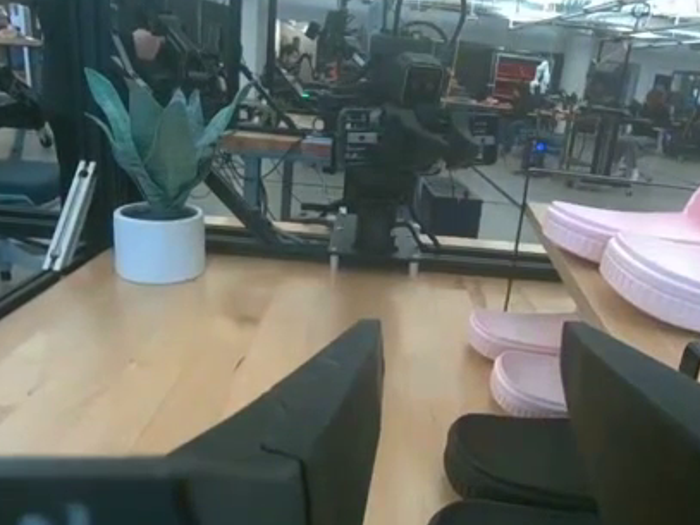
Q: Depth comparison between point (100,444) and point (255,324): which is farther?
A: point (255,324)
Q: What's the depth to the black slides at (525,457)? (in millimeters) Leave out the unit.
A: 360
Q: Is the distance from the camera to point (511,496) greater than the distance to point (119,212)? (yes/no)
A: no
